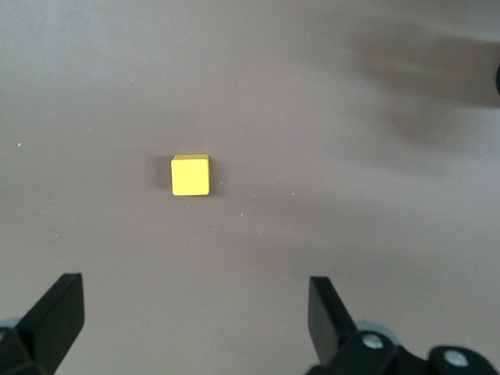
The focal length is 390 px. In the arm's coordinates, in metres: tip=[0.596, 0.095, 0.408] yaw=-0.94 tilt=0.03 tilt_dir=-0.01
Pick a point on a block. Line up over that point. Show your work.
Block: pixel (190, 168)
Where the gripper would land: (210, 160)
Gap right in the image ≈ -0.027 m
Gap up in the image ≈ -0.004 m
Image right, in the arm's axes = (cos(yaw), sin(yaw)) = (cos(-0.94), sin(-0.94)) = (0.590, -0.808)
Image up, in the arm's axes = (-sin(yaw), cos(yaw)) = (0.808, 0.590)
Move = gap right × image right + gap up × image up = -0.027 × (0.590, -0.808) + (-0.004) × (0.808, 0.590) = (-0.019, 0.019) m
New position = tip + move = (0.596, 0.095) + (-0.019, 0.019) = (0.577, 0.114) m
Distance to move = √((-0.019)² + 0.019²) = 0.027 m
Already lined up (within 0.02 m)? 0.027 ≥ 0.02, so no
